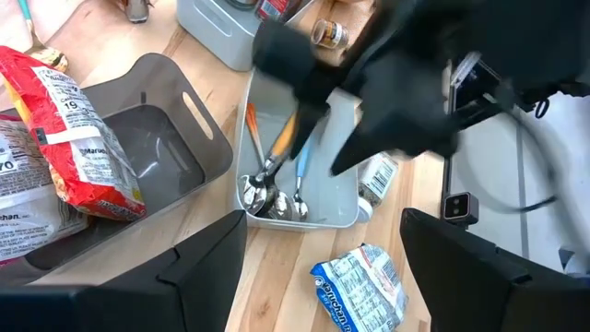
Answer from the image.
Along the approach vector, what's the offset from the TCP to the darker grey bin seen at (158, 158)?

21.9 cm forward.

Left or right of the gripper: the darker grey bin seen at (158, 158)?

Left, that's it.

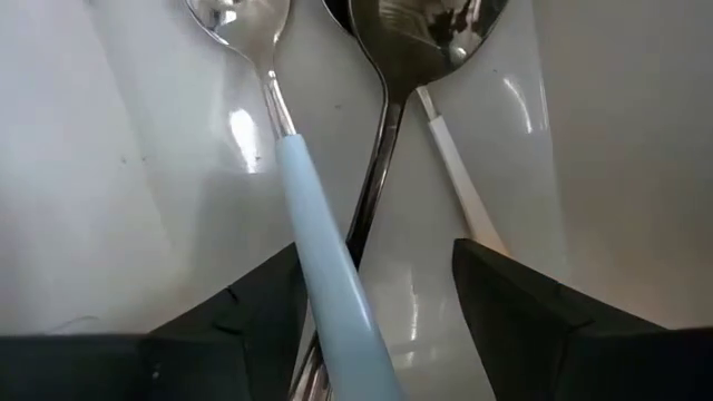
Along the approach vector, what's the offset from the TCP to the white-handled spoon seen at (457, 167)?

0.7 cm forward.

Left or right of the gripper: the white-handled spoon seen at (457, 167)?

Right, that's it.

